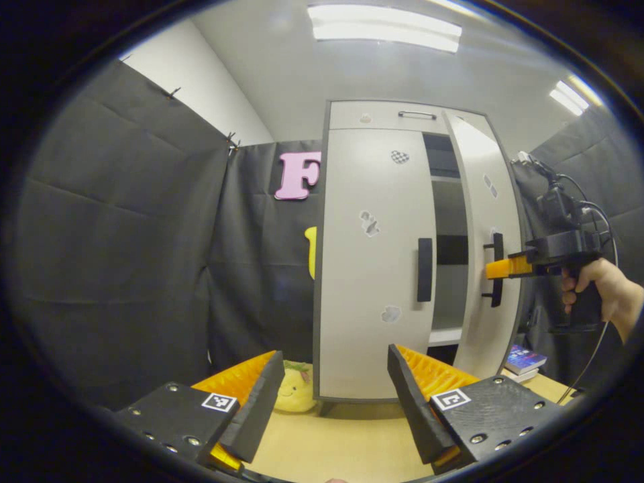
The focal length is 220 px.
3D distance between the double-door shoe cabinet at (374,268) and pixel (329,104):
582 mm
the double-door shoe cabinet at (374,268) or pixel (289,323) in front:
the double-door shoe cabinet at (374,268)
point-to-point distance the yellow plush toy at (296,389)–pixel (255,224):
874 mm
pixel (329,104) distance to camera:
558 mm
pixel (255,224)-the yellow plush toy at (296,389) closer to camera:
the yellow plush toy at (296,389)
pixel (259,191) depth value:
1115 mm
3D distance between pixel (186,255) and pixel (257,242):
370 mm
